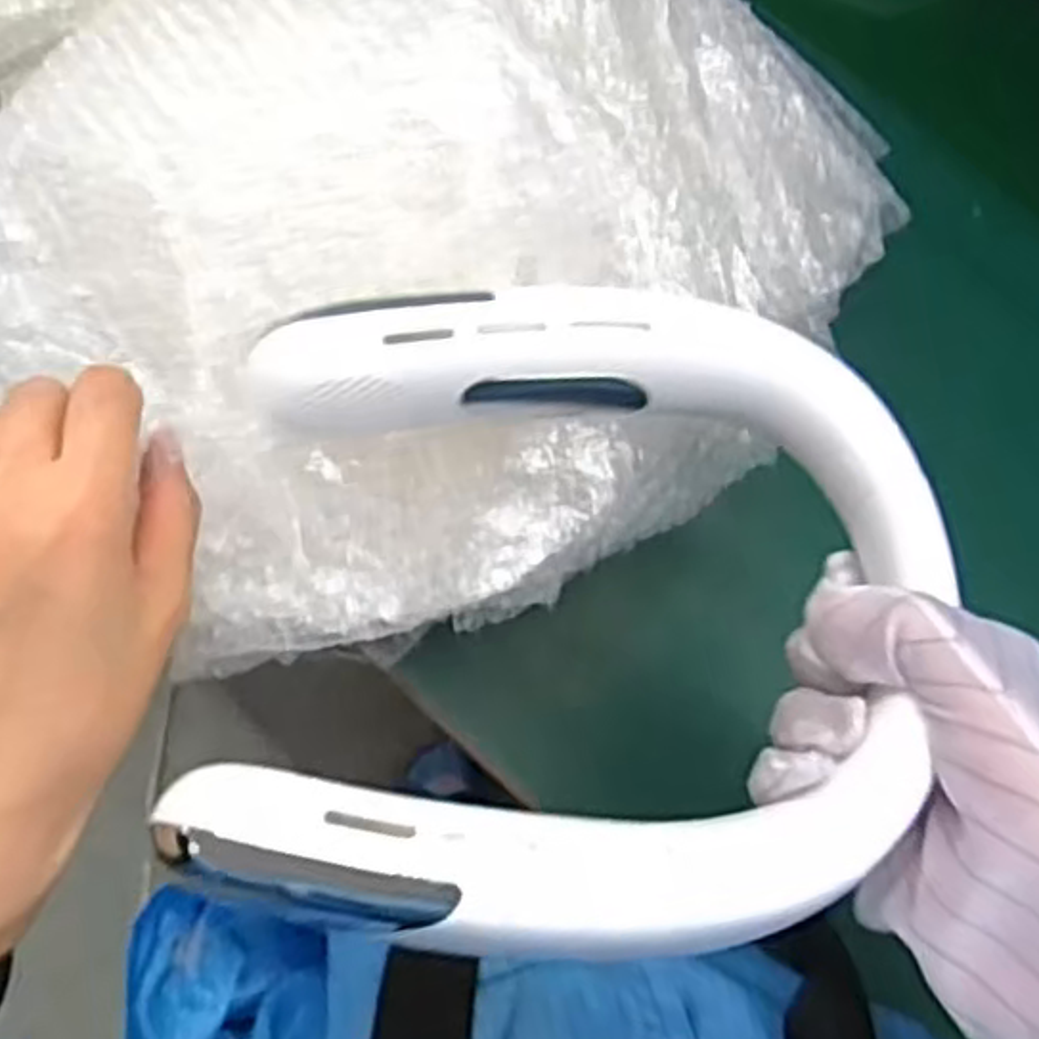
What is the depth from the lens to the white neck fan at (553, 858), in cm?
32.1
